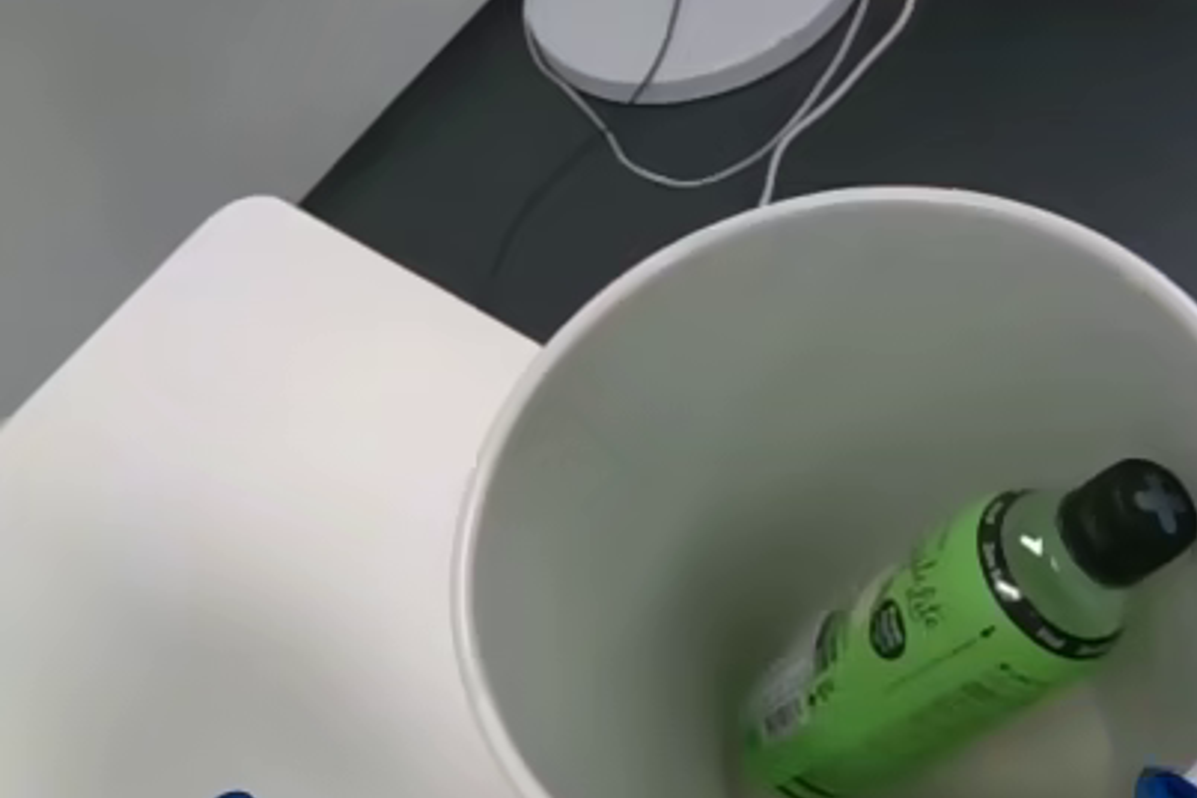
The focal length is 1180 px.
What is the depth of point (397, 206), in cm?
176.5
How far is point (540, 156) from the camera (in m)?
1.751
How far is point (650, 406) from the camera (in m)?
0.373
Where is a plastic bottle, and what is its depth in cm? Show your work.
Position in the image: (957, 641)
Edges: (919, 546), (1016, 713)
Size in pixels = √((1016 - 919)² + (713 - 546)²) = 193 px
Actual size ≈ 5.8 cm
Distance from the camera = focal length × actual size / size in pixels = 1180 × 5.8 / 193 = 35.5 cm
